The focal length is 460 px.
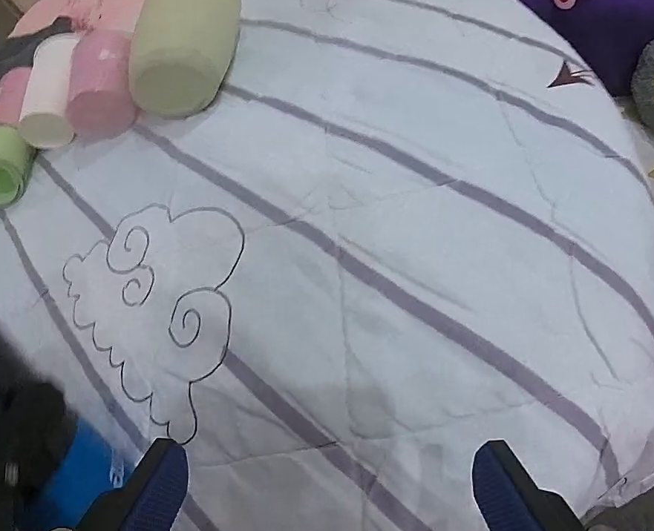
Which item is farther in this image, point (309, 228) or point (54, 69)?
point (54, 69)

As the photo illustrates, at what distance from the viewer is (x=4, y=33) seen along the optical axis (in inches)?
98.63

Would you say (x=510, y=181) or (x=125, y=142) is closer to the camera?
(x=510, y=181)

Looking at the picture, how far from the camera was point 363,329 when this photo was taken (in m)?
0.184

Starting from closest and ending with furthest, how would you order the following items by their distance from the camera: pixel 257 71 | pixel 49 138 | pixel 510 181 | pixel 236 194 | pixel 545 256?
pixel 545 256 < pixel 510 181 < pixel 236 194 < pixel 257 71 < pixel 49 138

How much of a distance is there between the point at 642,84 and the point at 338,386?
0.645m

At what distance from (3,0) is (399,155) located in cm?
399.3

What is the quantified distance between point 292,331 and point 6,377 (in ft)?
0.386

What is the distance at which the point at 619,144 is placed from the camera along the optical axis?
0.197 meters

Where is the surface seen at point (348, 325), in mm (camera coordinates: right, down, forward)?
(9, 24, 187)

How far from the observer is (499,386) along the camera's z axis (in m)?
0.158

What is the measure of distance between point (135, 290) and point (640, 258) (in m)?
0.251

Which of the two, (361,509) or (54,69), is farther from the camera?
(54,69)

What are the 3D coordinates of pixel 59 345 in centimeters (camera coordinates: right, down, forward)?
(-15.8, 4.3, 23.4)

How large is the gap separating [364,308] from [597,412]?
0.341 feet

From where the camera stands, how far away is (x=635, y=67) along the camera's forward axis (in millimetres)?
528

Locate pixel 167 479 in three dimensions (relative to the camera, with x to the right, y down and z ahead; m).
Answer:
(-0.039, 0.050, 0.097)

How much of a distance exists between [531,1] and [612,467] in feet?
1.871

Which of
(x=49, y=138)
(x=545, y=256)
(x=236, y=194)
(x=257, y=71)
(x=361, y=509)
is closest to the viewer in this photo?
(x=361, y=509)

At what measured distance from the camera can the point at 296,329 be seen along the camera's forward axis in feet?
0.634

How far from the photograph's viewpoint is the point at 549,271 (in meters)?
0.173

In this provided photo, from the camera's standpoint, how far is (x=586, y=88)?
217 mm

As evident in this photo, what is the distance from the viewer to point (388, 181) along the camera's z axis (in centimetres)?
21.7
